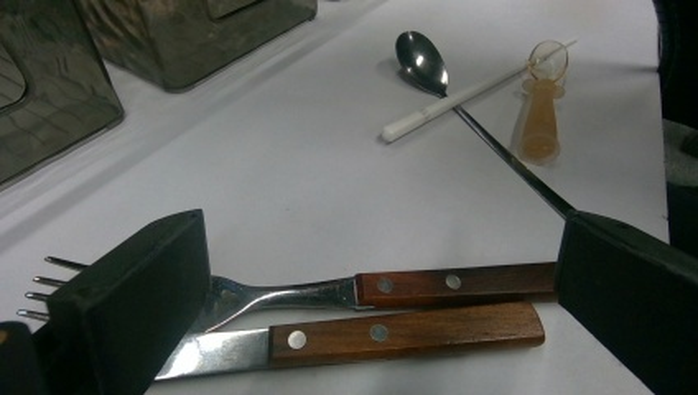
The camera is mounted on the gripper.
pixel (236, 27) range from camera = 9 in
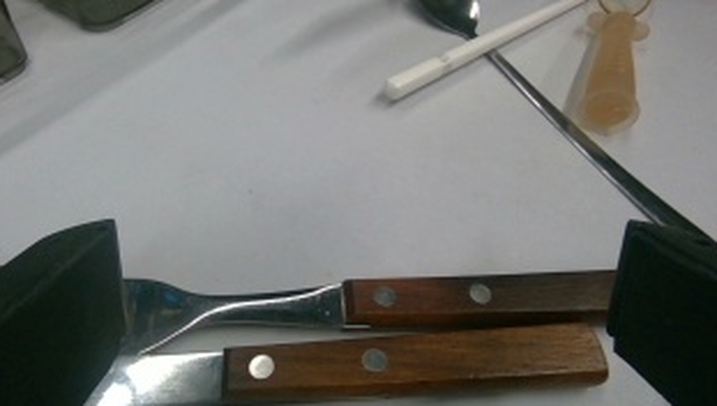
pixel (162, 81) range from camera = 8 in
